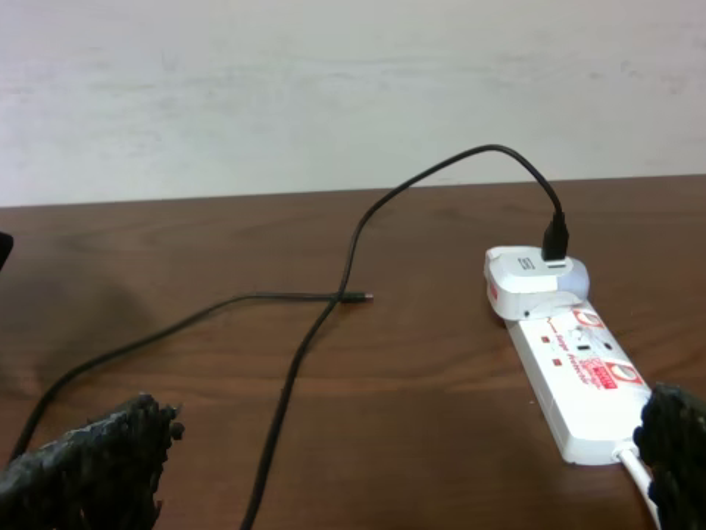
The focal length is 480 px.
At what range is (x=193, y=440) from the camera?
0.305 meters

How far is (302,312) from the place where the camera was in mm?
406

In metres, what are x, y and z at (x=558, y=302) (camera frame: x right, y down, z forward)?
(0.148, 0.027, 0.333)

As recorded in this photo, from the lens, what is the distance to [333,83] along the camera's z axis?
21.49 inches

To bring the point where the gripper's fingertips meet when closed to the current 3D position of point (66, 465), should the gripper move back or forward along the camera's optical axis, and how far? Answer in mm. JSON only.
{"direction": "back", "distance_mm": 21}

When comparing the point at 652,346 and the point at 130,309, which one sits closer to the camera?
the point at 652,346

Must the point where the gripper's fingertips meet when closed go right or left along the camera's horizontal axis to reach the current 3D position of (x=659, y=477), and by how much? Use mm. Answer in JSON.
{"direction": "right", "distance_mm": 51}

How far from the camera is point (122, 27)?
1.710ft

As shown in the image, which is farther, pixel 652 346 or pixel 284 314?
pixel 284 314

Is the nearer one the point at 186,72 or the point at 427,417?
the point at 427,417

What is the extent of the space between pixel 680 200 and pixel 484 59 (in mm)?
284

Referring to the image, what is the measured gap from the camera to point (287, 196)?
61.4 centimetres

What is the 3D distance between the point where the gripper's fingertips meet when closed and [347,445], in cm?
20.8

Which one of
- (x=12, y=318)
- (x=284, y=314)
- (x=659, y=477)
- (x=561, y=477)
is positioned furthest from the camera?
(x=12, y=318)

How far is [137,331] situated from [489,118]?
44.0cm

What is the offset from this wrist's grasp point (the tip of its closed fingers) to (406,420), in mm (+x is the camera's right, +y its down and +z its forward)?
(27, 63, 205)

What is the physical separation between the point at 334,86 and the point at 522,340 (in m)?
0.367

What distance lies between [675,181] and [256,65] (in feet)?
1.750

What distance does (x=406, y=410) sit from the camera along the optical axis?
30.6 centimetres

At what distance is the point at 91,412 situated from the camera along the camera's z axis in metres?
0.333

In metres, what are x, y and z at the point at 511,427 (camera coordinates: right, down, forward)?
(0.097, 0.100, 0.285)

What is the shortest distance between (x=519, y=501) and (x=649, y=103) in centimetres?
52.0

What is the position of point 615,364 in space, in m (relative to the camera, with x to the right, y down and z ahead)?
(0.169, 0.064, 0.292)

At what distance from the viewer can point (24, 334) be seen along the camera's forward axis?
16.31 inches

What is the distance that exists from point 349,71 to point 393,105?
6.3cm

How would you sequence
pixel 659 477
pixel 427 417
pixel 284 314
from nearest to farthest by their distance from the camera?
pixel 659 477 < pixel 427 417 < pixel 284 314

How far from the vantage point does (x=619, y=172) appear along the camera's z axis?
0.595m
